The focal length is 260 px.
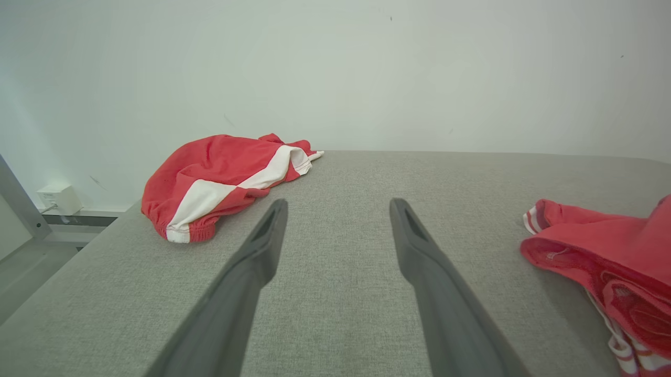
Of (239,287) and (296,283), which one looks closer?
(239,287)

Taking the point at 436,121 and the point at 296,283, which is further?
the point at 436,121

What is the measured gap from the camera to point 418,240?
8.4 cm

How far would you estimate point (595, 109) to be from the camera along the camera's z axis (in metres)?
0.62

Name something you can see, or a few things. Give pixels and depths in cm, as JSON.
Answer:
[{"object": "small white box", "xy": [55, 199], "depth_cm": 75.1}]

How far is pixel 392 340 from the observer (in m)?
0.19

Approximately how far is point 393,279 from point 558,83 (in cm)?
69.9

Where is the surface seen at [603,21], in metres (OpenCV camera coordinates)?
(0.592, -0.402, 0.527)

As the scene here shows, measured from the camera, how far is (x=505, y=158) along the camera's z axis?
1.508ft

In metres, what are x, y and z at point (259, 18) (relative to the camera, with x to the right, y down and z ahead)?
(-0.175, -0.406, 0.552)

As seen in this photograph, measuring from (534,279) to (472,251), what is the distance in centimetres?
5.6

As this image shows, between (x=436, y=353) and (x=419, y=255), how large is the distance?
0.087 ft

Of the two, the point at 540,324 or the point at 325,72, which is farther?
the point at 325,72

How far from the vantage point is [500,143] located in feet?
2.19

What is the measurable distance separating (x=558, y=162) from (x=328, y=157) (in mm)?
410

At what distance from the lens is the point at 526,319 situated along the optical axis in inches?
7.81

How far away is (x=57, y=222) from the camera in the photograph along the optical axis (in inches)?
31.27

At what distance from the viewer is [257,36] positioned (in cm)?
56.9
